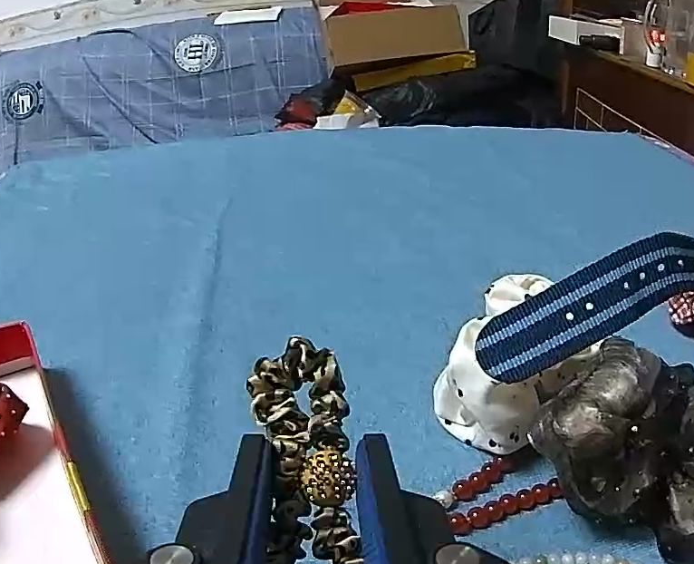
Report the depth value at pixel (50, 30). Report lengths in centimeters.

161.9 cm

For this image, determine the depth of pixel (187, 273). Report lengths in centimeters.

36.6 cm

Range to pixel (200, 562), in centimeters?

7.6 cm

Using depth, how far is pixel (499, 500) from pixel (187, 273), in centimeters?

25.0 cm

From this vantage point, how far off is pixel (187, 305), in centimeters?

33.3 cm

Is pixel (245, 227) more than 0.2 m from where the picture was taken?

yes

